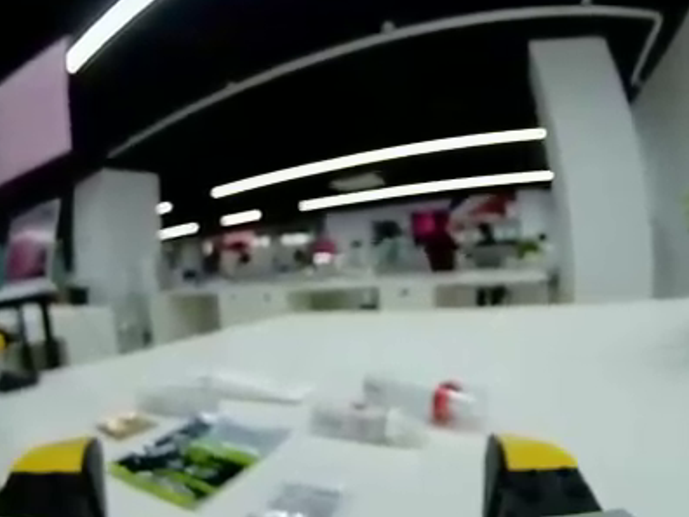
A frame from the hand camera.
Input: For this image, determine the depth of the silver sachet located at (300, 510).
Output: Approximately 22.4 centimeters.
Input: From the camera's point of view, how much farther is point (133, 192) than point (439, 463)?
Output: Approximately 393.9 centimeters.
Input: If I'm looking through this camera, how far away is the red-capped bottle located at (421, 401)?
Output: Approximately 38.6 centimeters.
Input: The silver sachet located at (300, 510) and the red-capped bottle located at (421, 401): distance?
Output: Approximately 20.2 centimeters.
Input: Of the green packet located at (192, 458) and point (96, 49), which lies nearer to the camera?
Output: The green packet located at (192, 458).
Input: Please determine whether point (200, 100) is closer to the camera than point (348, 362). (Y/N)
Output: N.
Input: Give me the range from the camera to point (315, 335).
Output: Approximately 95.0 centimeters.
